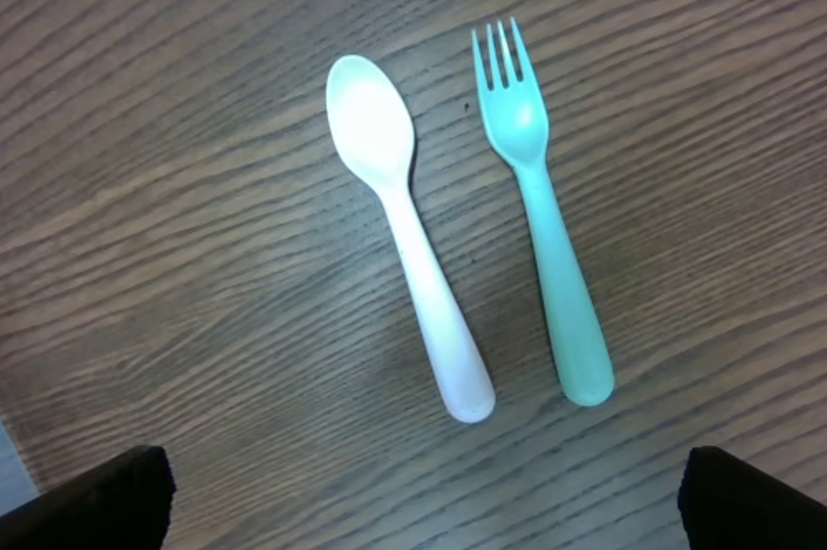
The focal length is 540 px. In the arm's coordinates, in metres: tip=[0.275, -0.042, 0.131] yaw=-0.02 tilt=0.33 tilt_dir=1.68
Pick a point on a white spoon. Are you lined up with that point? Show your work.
White spoon: at (408, 234)
Where the gripper would land: (433, 331)
Gap right in the picture ≈ -0.010 m
Gap up in the picture ≈ 0.040 m
Picture right, in the arm's axes = (cos(yaw), sin(yaw)) = (cos(-0.02), sin(-0.02)) = (1.000, -0.020)
Picture up, in the arm's axes = (-sin(yaw), cos(yaw)) = (0.020, 1.000)
Move = gap right * picture right + gap up * picture up = -0.010 * (1.000, -0.020) + 0.040 * (0.020, 1.000) = (-0.009, 0.040) m
Goal = tip + move = (0.275, -0.042) + (-0.009, 0.040) = (0.266, -0.002) m
Distance to move = sqrt((-0.009)^2 + 0.040^2) = 0.041 m
Lined up (within 0.02 m)? 0.041 >= 0.02, so no
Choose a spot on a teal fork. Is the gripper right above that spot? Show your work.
Teal fork: at (547, 234)
Where the gripper would land: (433, 331)
Gap right in the picture ≈ 0.047 m
Gap up in the picture ≈ 0.041 m
Picture right, in the arm's axes = (cos(yaw), sin(yaw)) = (cos(-0.02), sin(-0.02)) = (1.000, -0.020)
Picture up, in the arm's axes = (-sin(yaw), cos(yaw)) = (0.020, 1.000)
Move = gap right * picture right + gap up * picture up = 0.047 * (1.000, -0.020) + 0.041 * (0.020, 1.000) = (0.048, 0.040) m
Goal = tip + move = (0.275, -0.042) + (0.048, 0.040) = (0.323, -0.002) m
Distance to move = sqrt(0.048^2 + 0.040^2) = 0.062 m
Lined up (within 0.02 m)? 0.062 >= 0.02, so no
